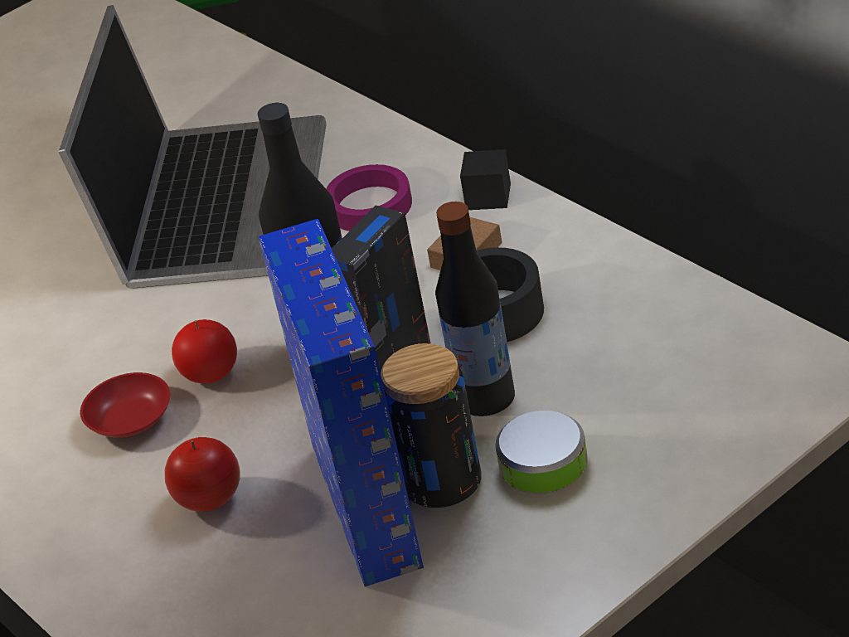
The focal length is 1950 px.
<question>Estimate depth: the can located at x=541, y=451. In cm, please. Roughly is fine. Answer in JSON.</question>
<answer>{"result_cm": 183}</answer>
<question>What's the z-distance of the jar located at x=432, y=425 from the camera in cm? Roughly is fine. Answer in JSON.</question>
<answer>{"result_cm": 177}</answer>
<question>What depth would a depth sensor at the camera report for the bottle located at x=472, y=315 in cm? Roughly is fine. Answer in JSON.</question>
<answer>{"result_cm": 185}</answer>
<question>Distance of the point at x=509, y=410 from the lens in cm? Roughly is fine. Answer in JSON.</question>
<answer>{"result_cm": 193}</answer>
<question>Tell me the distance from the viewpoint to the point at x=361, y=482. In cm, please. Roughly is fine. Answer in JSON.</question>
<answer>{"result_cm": 170}</answer>
